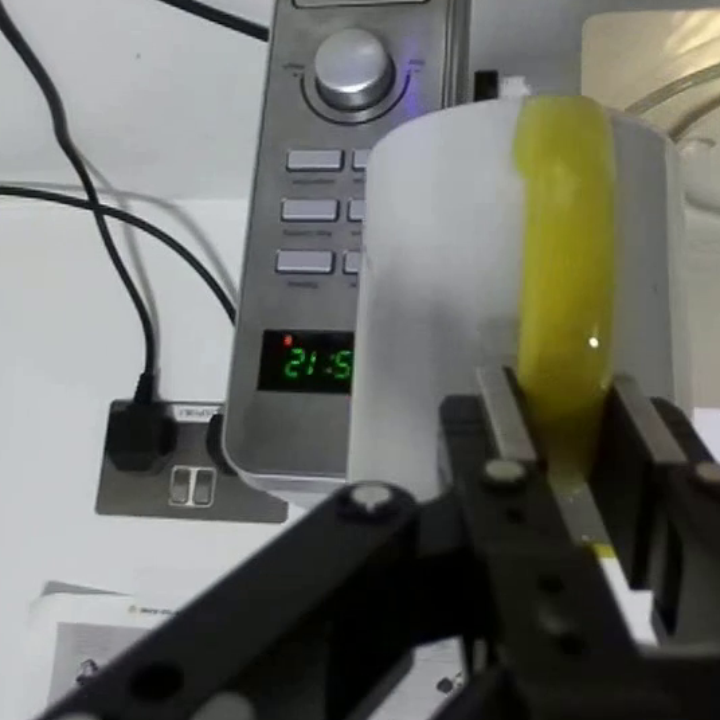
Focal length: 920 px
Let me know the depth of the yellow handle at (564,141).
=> 16.6 centimeters or so.
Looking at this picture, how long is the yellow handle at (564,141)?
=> Best guess, 7.0 centimeters.
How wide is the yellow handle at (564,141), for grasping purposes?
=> Looks like 1.6 centimeters.
